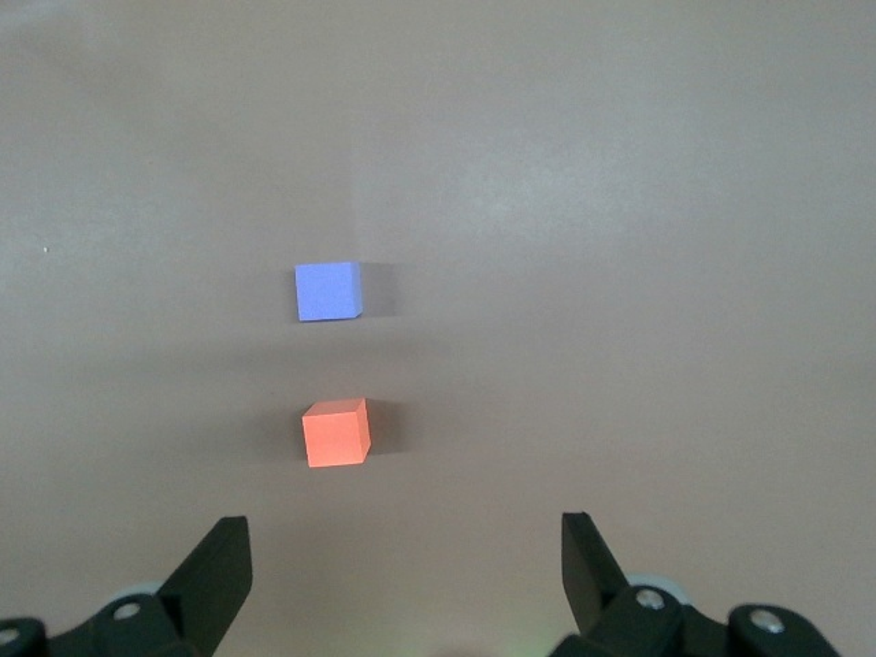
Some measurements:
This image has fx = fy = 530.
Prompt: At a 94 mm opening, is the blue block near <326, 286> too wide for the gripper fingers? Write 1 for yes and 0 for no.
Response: 0

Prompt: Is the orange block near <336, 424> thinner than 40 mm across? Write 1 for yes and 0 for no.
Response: 0

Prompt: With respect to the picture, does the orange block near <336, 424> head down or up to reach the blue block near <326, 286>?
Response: up

